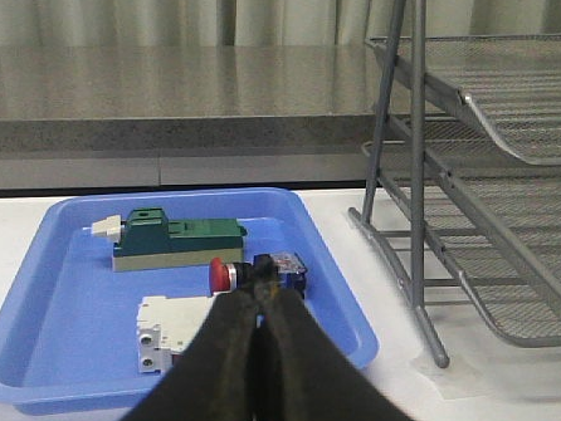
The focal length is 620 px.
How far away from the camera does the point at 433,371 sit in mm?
447

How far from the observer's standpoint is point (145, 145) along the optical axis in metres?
0.725

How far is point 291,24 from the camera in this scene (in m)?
1.257

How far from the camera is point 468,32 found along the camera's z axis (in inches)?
51.20

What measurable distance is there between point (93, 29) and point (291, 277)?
0.911 meters

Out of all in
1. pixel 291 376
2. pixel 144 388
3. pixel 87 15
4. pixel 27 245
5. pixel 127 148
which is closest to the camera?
pixel 291 376

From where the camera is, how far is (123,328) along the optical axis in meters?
0.482

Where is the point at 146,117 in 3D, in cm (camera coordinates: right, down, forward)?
(-15.7, -10.9, 71.5)

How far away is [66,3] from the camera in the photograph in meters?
1.186

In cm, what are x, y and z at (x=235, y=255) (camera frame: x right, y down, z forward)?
(-4.2, 4.3, 58.2)

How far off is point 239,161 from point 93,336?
0.332 m

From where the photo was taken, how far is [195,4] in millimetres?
1220

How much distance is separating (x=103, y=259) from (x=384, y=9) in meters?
0.901

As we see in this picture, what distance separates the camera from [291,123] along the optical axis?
730mm

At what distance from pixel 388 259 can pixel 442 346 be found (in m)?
0.126

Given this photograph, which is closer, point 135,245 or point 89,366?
point 89,366

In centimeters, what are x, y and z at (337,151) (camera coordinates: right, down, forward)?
(7.0, -7.2, 75.5)

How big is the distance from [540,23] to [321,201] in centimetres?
84.7

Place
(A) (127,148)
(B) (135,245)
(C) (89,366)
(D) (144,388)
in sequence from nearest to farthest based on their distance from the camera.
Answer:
(D) (144,388) < (C) (89,366) < (B) (135,245) < (A) (127,148)

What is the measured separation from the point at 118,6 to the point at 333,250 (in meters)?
0.850

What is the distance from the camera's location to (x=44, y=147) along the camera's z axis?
2.337ft

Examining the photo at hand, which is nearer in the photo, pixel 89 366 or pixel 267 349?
pixel 267 349

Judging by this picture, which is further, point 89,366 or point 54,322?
point 54,322
